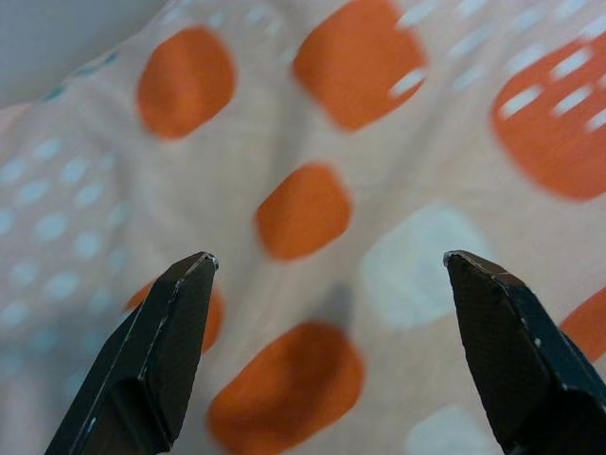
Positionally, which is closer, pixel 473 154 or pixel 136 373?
pixel 136 373

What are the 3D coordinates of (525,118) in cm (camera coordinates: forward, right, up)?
(17.8, 10.2, 5.0)

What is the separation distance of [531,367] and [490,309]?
1.7 centimetres

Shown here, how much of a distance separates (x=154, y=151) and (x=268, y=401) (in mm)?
140

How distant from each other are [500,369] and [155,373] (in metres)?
0.07

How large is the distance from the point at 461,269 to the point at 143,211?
15.8 centimetres

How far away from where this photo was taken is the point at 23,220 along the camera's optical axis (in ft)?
0.68

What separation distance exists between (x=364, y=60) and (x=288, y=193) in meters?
0.08

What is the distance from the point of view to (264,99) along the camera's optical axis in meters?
0.20

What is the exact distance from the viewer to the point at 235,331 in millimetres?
182

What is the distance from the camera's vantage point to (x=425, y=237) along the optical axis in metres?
0.18

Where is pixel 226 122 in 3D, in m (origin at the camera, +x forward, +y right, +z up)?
(0.203, -0.041, 0.054)

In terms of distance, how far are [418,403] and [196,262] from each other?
0.414ft

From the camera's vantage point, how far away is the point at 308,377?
0.579 feet

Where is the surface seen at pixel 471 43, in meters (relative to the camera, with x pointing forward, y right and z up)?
(0.189, 0.082, 0.090)

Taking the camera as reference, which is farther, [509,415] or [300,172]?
[300,172]

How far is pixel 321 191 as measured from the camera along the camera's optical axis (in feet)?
0.61

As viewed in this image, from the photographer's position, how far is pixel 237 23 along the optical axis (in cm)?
21.1

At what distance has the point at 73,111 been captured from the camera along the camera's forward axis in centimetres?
22.5

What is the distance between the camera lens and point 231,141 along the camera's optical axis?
20.2 cm
